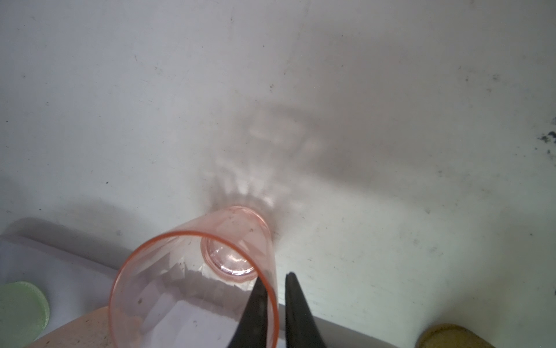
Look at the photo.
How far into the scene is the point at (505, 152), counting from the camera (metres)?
~0.140 metres
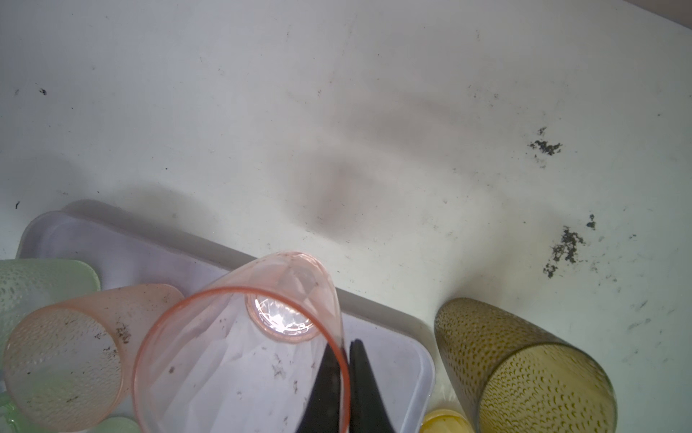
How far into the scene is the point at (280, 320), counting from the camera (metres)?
~0.154 metres
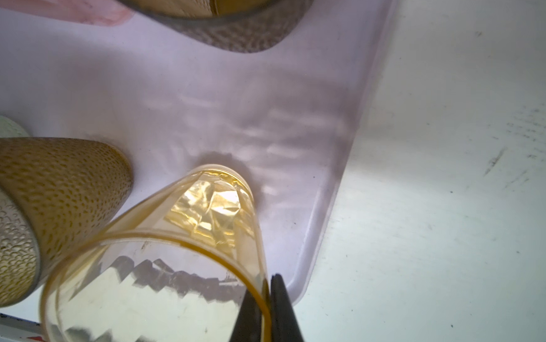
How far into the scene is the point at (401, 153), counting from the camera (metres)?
~0.149 metres
